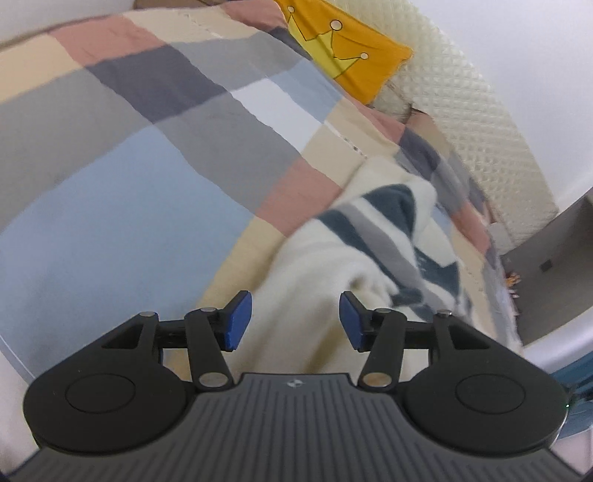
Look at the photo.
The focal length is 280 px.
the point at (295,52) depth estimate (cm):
68.6
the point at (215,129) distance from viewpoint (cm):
33.5
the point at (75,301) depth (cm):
14.2
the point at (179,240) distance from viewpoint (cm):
22.5
